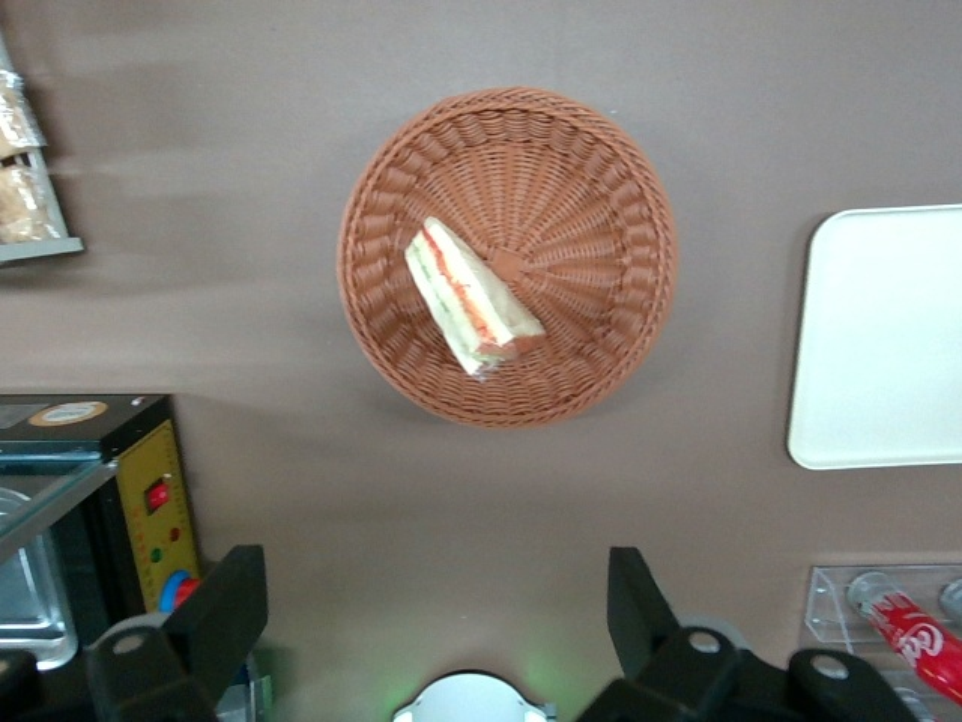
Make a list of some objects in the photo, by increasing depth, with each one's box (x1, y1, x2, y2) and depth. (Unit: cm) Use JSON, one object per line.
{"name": "packaged bread", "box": [404, 217, 544, 378], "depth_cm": 46.0}
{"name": "brown wicker basket", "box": [338, 87, 676, 427], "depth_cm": 52.3}
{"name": "gray rack", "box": [0, 36, 84, 265], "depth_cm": 53.3}
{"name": "red soda bottle", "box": [848, 572, 962, 705], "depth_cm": 55.7}
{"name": "white tray", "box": [788, 205, 962, 469], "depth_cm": 58.8}
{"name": "clear plastic bin", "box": [800, 564, 962, 722], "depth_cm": 67.6}

